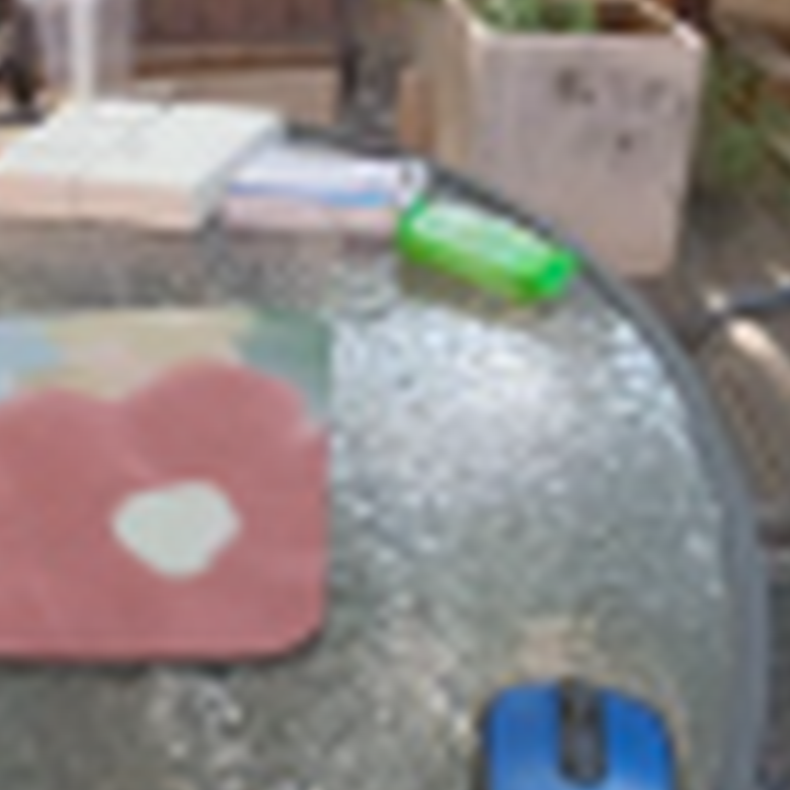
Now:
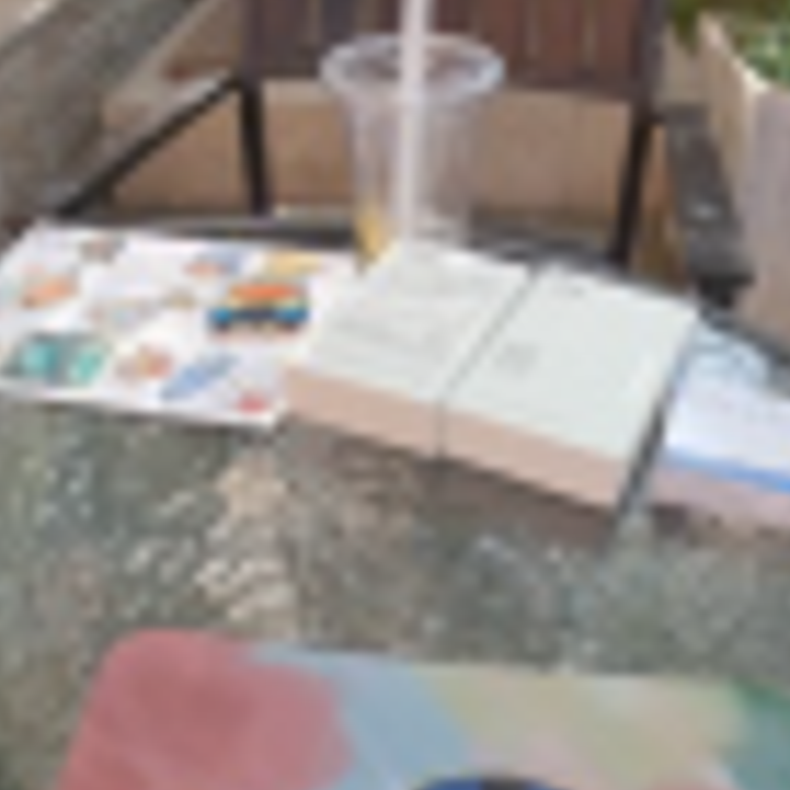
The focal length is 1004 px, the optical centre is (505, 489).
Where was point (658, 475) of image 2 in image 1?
[230, 205]
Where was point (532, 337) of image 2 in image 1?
[151, 137]
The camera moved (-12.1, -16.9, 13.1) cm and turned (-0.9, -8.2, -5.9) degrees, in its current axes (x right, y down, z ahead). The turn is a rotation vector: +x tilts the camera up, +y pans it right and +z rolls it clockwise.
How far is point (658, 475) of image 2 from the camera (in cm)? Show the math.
Match in image 1: (230, 205)
Lens distortion: too large to triangulate
Depth ≈ 40.4 cm
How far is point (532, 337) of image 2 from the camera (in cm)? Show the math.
Match in image 1: (151, 137)
Lens distortion: too large to triangulate
Depth ≈ 44.0 cm
